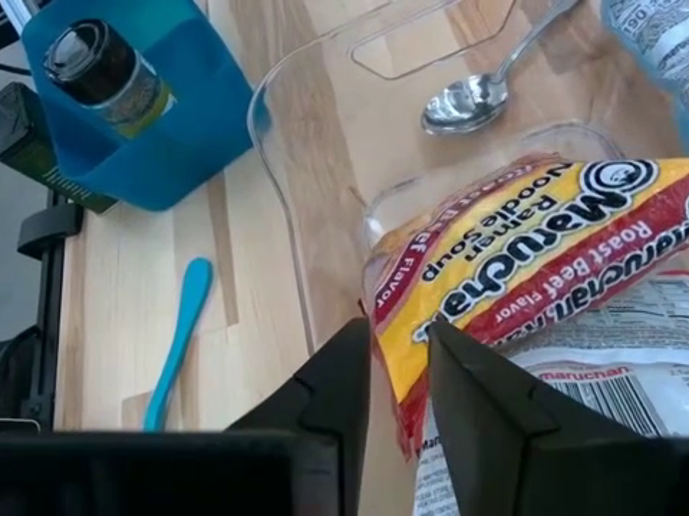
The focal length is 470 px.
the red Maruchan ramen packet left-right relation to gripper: Right
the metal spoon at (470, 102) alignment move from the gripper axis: 0.05 metres to the right / 0.05 metres up
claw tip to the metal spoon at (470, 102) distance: 0.20 metres
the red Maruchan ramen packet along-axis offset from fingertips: 0.05 metres
